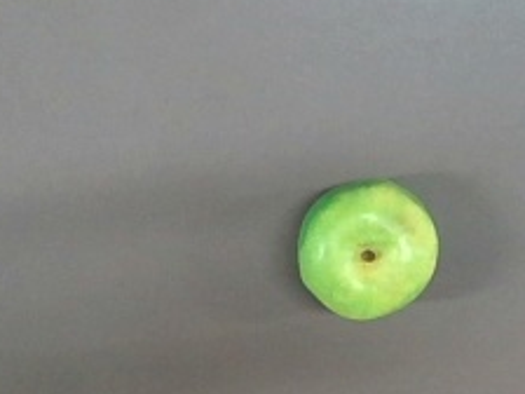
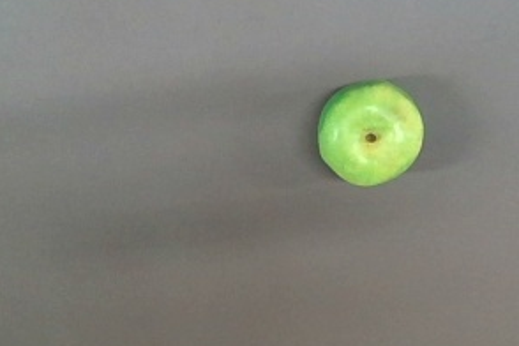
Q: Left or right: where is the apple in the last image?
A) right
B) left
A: A
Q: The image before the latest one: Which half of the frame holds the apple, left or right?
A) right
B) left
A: A
